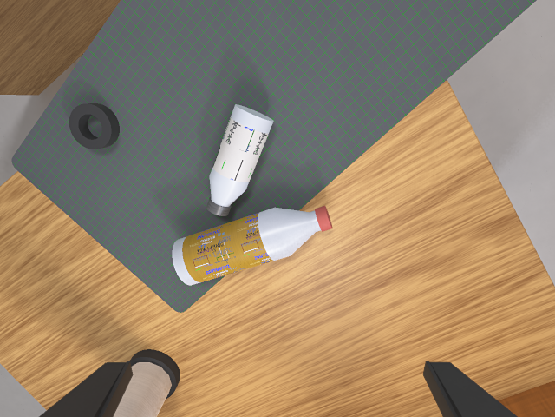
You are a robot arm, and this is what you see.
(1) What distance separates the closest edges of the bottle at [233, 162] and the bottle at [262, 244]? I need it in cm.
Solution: 0.9 centimetres.
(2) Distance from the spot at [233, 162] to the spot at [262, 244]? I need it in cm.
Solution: 10.3 centimetres.
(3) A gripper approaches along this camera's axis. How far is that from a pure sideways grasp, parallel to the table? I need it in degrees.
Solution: 71°.
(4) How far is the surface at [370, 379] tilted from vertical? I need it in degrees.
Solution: 90°.
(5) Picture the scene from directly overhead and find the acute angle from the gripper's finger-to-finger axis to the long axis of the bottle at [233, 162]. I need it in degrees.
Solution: 67°.
